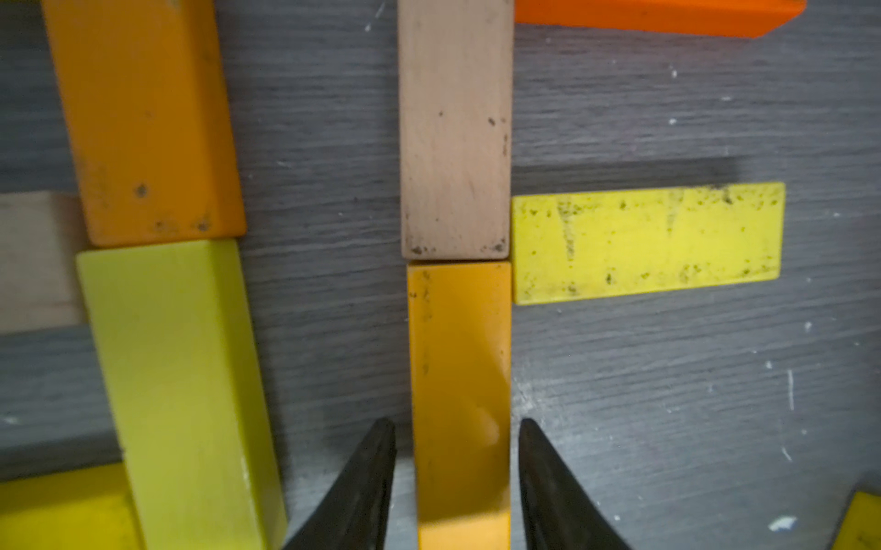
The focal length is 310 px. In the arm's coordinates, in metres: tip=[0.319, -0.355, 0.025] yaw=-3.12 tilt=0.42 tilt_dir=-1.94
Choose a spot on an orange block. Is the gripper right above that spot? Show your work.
Orange block: at (460, 381)
Spot straight below the gripper: (448, 438)
Gap right in the picture ≈ 0.001 m
Gap up in the picture ≈ 0.022 m
Picture right, in the arm's axes = (cos(yaw), sin(yaw)) = (cos(-3.12), sin(-3.12)) = (-1.000, -0.022)
Picture up, in the arm's axes = (-sin(yaw), cos(yaw)) = (0.022, -1.000)
Move = gap right · picture right + gap up · picture up = 0.001 · (-1.000, -0.022) + 0.022 · (0.022, -1.000) = (-0.001, -0.022) m
Goal = tip + move = (0.319, -0.355) + (-0.001, -0.022) = (0.318, -0.377) m
Distance to move = √((-0.001)² + (-0.022)²) = 0.022 m
Lined up (within 0.02 m)? 0.022 ≥ 0.02, so no
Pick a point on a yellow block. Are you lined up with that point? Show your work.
Yellow block: at (645, 242)
Spot straight below the gripper: (448, 438)
Gap right in the picture ≈ 0.058 m
Gap up in the picture ≈ 0.057 m
Picture right, in the arm's axes = (cos(yaw), sin(yaw)) = (cos(-3.12), sin(-3.12)) = (-1.000, -0.022)
Picture up, in the arm's axes = (-sin(yaw), cos(yaw)) = (0.022, -1.000)
Move = gap right · picture right + gap up · picture up = 0.058 · (-1.000, -0.022) + 0.057 · (0.022, -1.000) = (-0.057, -0.058) m
Goal = tip + move = (0.319, -0.355) + (-0.057, -0.058) = (0.262, -0.413) m
Distance to move = √((-0.057)² + (-0.058)²) = 0.081 m
Lined up (within 0.02 m)? 0.081 ≥ 0.02, so no
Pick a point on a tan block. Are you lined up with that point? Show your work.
Tan block: at (455, 129)
Spot straight below the gripper: (448, 438)
Gap right in the picture ≈ 0.001 m
Gap up in the picture ≈ 0.085 m
Picture right, in the arm's axes = (cos(yaw), sin(yaw)) = (cos(-3.12), sin(-3.12)) = (-1.000, -0.022)
Picture up, in the arm's axes = (-sin(yaw), cos(yaw)) = (0.022, -1.000)
Move = gap right · picture right + gap up · picture up = 0.001 · (-1.000, -0.022) + 0.085 · (0.022, -1.000) = (0.001, -0.085) m
Goal = tip + move = (0.319, -0.355) + (0.001, -0.085) = (0.320, -0.440) m
Distance to move = √(0.001² + (-0.085)²) = 0.085 m
Lined up (within 0.02 m)? 0.085 ≥ 0.02, so no
